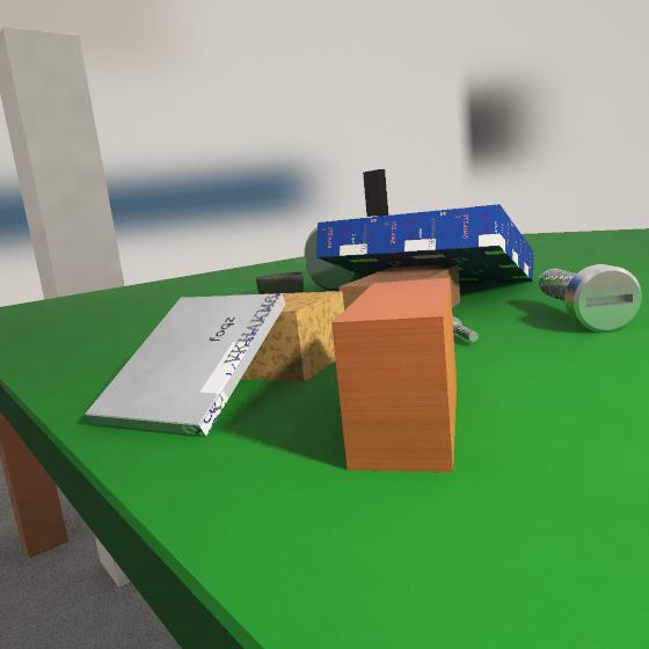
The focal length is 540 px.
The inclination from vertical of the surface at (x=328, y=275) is 0 degrees.
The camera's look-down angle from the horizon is 12 degrees.
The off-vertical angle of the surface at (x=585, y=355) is 90 degrees.
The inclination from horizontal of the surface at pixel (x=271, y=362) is 90 degrees.
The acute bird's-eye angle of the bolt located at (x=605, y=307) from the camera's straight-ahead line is 2 degrees.
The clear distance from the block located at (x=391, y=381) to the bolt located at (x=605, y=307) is 10.5 centimetres.
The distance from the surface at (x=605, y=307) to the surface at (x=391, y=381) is 19.5 centimetres.
